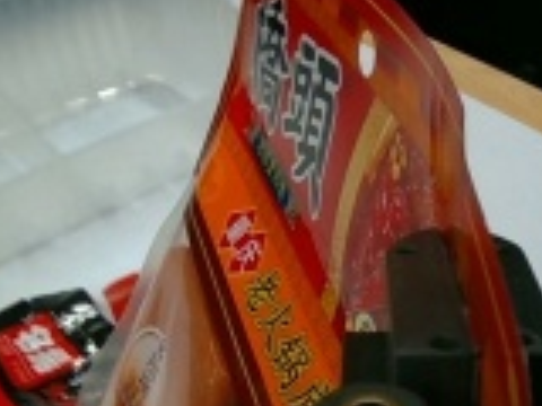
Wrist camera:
Is the camera more than 800mm away from pixel (137, 224)? Return a boolean.
Answer: False
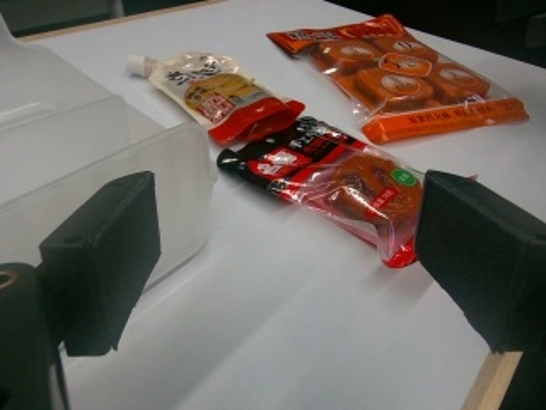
Is the camera more than 460mm away from pixel (359, 173)? Return a boolean.
Answer: False
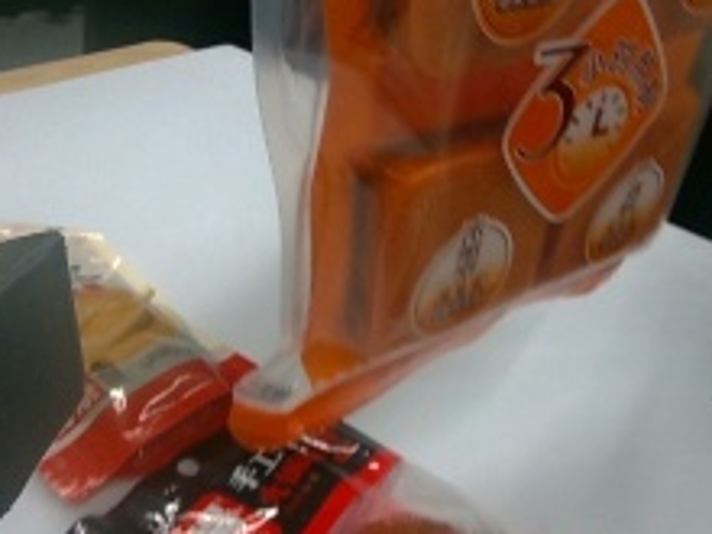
Is the camera more than 600mm away from pixel (357, 425)? Return a boolean.
Answer: False
